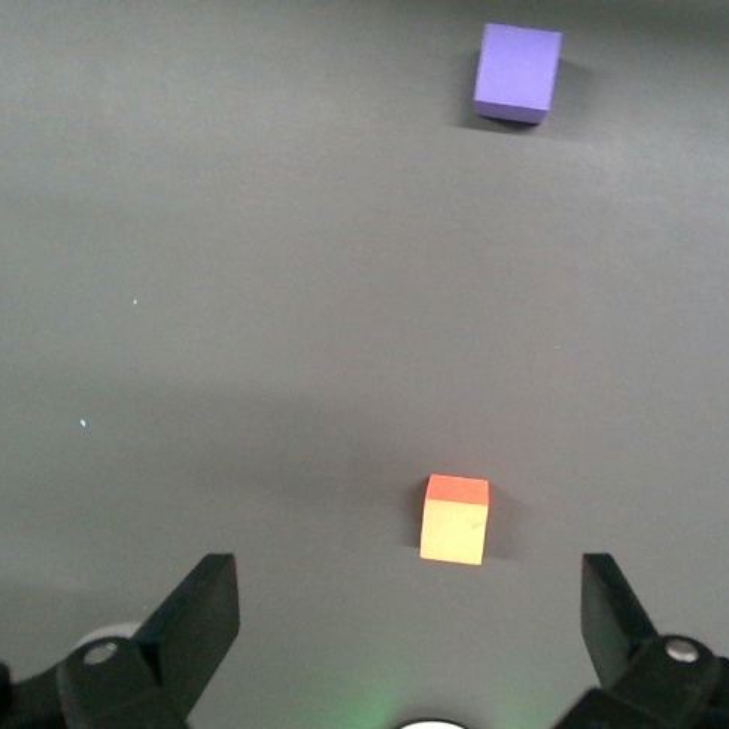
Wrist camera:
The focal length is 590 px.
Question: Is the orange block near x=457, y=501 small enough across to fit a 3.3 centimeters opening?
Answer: nope

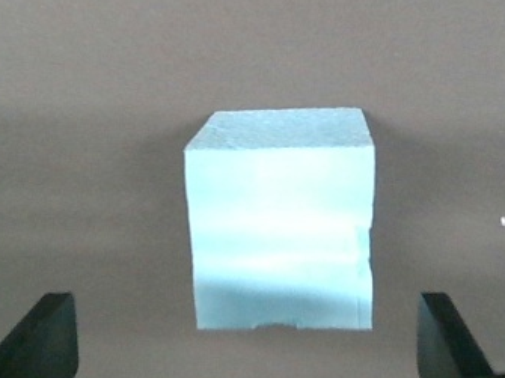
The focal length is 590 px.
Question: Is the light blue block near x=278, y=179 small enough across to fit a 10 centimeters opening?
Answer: yep

